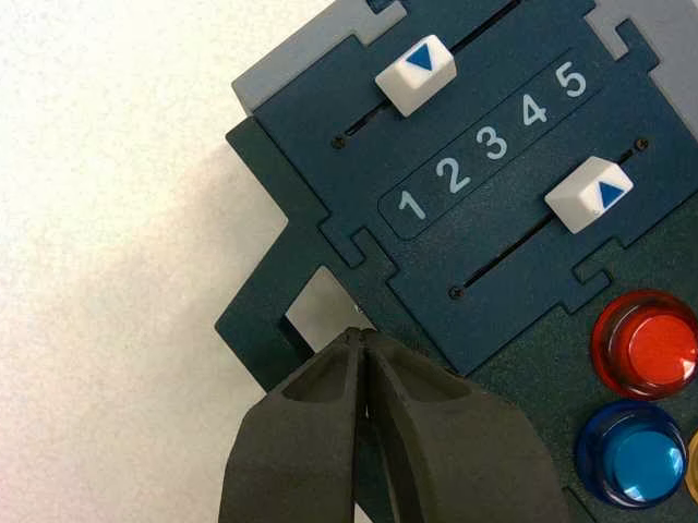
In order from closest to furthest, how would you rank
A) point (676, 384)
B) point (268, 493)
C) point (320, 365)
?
point (268, 493), point (320, 365), point (676, 384)

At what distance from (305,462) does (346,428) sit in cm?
1.1

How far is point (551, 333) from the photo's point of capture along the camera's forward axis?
129 millimetres

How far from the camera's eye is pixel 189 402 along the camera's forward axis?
19.0 centimetres

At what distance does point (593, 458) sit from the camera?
0.13 m

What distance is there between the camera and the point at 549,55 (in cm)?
12.5

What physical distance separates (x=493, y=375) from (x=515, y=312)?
18mm

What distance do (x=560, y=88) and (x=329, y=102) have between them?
61 mm

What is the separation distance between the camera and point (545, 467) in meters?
0.07

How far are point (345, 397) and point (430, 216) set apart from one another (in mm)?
55

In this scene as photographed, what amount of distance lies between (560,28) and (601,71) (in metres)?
0.02

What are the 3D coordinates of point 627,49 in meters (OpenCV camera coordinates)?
(0.073, -0.056, 0.127)

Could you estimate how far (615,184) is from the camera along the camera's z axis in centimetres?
11.7

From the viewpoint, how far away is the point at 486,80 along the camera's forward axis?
0.12 meters

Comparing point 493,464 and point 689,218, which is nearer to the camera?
point 493,464

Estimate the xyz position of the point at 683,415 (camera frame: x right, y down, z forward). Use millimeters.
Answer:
(94, 43, 135)

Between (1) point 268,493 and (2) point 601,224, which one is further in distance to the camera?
(2) point 601,224

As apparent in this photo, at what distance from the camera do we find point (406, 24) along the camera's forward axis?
120 mm

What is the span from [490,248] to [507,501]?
69 mm

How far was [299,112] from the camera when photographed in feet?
0.39

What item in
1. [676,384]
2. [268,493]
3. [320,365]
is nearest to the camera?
[268,493]

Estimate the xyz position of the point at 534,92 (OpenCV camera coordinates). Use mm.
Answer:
(48, -44, 125)
